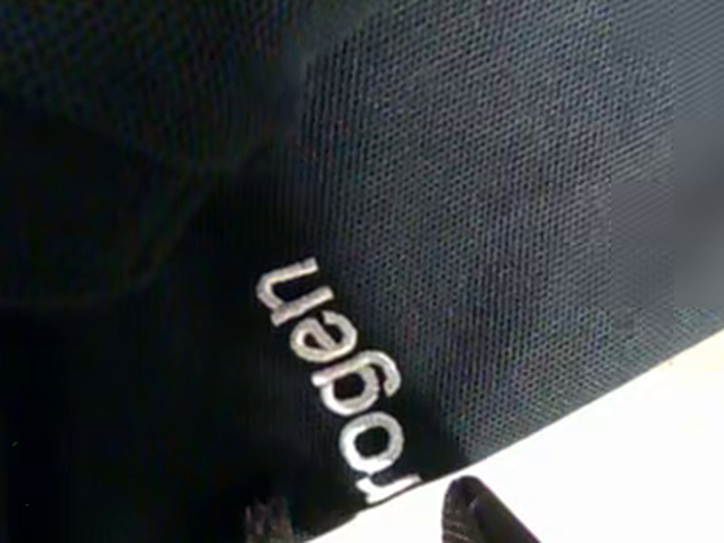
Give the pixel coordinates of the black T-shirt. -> (520,166)
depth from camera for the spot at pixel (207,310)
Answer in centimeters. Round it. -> 8
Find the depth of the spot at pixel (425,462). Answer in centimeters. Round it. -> 10
